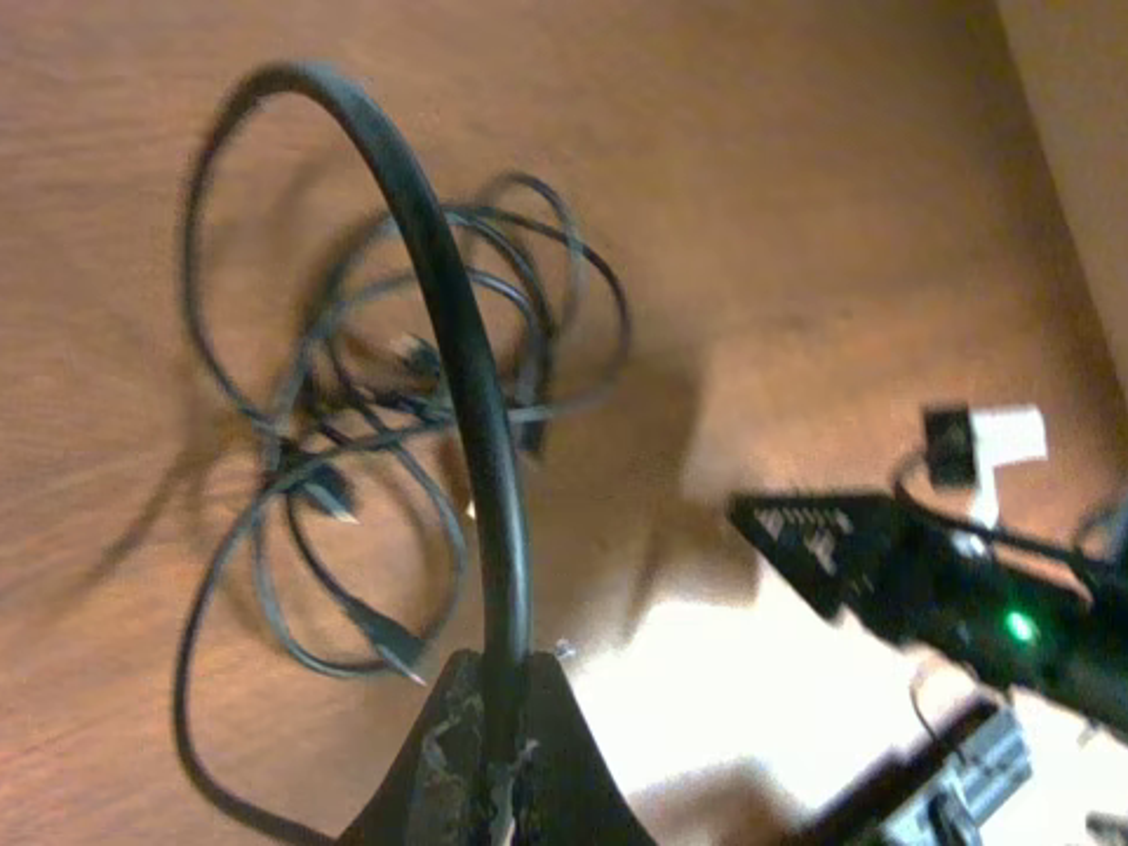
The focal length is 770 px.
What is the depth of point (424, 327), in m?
0.419
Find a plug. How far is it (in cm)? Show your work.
Location: (398, 645)
Edges: (346, 608), (419, 663)
Apparent size = √((419 - 346)² + (663 - 608)²) = 91 px
True size ≈ 4.7 cm
Depth = focal length × true size / apparent size = 770 × 4.7 / 91 = 39.8 cm
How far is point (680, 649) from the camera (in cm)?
46.4
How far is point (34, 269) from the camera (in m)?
0.334
